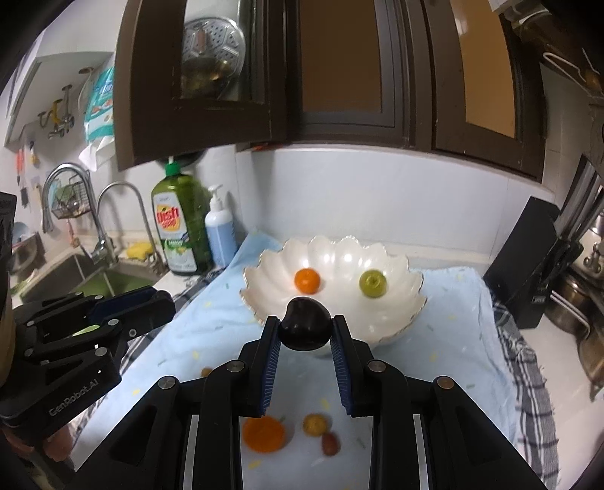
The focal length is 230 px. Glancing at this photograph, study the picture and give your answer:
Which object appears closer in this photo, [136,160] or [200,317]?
[136,160]

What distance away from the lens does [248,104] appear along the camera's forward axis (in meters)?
0.312

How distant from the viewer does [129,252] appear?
22.36 inches

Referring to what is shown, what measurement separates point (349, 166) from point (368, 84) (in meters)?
0.261

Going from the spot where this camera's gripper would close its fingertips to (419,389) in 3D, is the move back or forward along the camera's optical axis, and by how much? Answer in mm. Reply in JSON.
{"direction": "back", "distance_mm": 63}

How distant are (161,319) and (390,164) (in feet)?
1.390

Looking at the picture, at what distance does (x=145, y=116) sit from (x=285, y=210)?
34.2cm

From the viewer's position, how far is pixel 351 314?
36.3cm

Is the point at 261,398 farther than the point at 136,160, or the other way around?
the point at 136,160

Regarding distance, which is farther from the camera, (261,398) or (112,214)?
(112,214)

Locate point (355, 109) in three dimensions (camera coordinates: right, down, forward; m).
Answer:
(0.123, -0.365, 0.474)

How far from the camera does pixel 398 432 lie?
46 mm

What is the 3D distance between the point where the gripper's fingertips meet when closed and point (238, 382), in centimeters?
6.3

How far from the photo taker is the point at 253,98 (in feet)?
1.115

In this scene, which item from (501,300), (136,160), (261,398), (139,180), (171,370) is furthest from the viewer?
(139,180)

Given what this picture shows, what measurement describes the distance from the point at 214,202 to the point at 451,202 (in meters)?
0.483

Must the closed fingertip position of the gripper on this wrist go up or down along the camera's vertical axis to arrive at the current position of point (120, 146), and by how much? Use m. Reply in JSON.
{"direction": "up", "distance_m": 0.163}

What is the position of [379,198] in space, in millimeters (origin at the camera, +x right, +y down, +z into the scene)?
(146, -119, 428)

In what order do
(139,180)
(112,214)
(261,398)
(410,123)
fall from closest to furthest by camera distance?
1. (261,398)
2. (410,123)
3. (139,180)
4. (112,214)

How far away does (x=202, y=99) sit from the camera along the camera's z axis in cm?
23.1

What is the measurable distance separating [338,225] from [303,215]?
76 millimetres

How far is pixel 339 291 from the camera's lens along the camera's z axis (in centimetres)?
41.4

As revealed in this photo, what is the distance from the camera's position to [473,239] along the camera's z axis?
0.418 metres

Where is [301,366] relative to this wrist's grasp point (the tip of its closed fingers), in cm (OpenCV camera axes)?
(-0.6, 10.5, 15.4)

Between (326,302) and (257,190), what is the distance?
0.270 metres

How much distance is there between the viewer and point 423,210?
41.8 cm

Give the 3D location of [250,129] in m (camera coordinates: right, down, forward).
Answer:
(-0.091, -0.216, 0.335)
